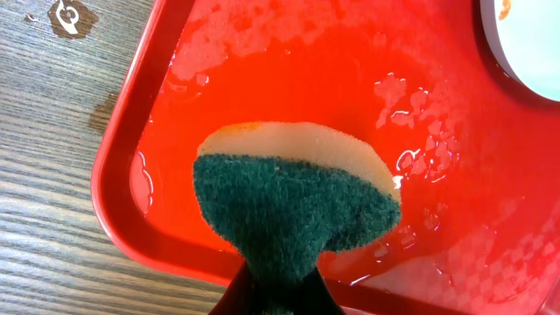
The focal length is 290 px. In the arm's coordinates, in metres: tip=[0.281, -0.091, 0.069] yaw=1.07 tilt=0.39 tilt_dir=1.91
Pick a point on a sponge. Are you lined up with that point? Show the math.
Sponge: pixel (293, 197)
Where the gripper would land: (243, 191)
Offset right in the image ≈ -0.002 m
Offset up in the image ≈ 0.029 m, after correcting for the viewing angle (in raw pixels, the point is below the landing spot)
Image right, in the arm's axes = (cos(yaw), sin(yaw)) = (cos(1.07), sin(1.07)) = (0.480, 0.877)
Image up, in the arm's axes = (-sin(yaw), cos(yaw)) = (-0.877, 0.480)
Move = offset right × image right + offset up × image up = -0.002 × (0.480, 0.877) + 0.029 × (-0.877, 0.480) = (-0.026, 0.012) m
Target = tip + move = (0.281, -0.091) + (-0.026, 0.012) = (0.255, -0.079) m
Length of the move = √((-0.026)² + 0.012²) = 0.029 m
Lined up (within 0.02 m)? 0.029 ≥ 0.02, so no
